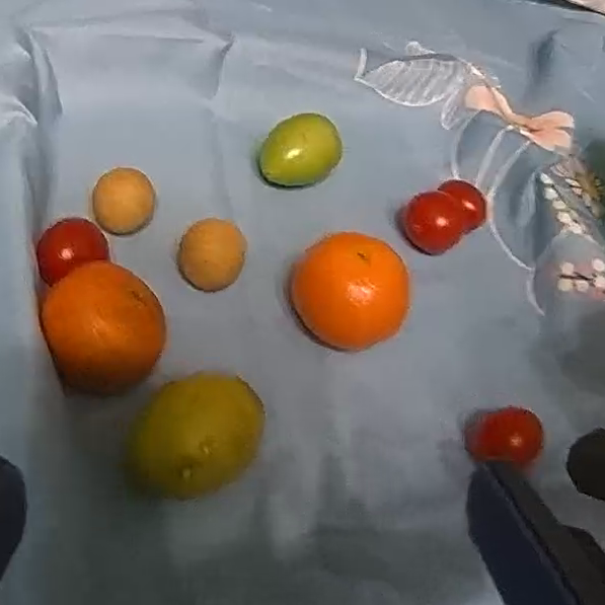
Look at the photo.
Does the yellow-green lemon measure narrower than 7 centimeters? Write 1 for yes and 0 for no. 1
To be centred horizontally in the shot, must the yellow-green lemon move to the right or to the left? Right
